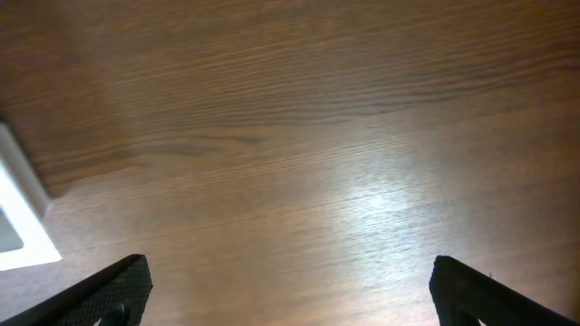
For point x=52, y=213 and point x=304, y=78, which is farther from the camera? point x=52, y=213
For point x=214, y=215 and point x=439, y=88, which is farther from the camera? point x=214, y=215
Does the gap between the lens and point x=119, y=140 exceed 410 millimetres? nope
If I'm looking through this camera, how far away is point x=143, y=121? Answer in millimetres. 231 millimetres
Tell me the distance from the camera to point x=196, y=40. Answer in millimetres. 209 millimetres
Not the pixel distance, the real one: how far is point x=143, y=121 from point x=196, y=40? Answer in millimetres. 76 millimetres
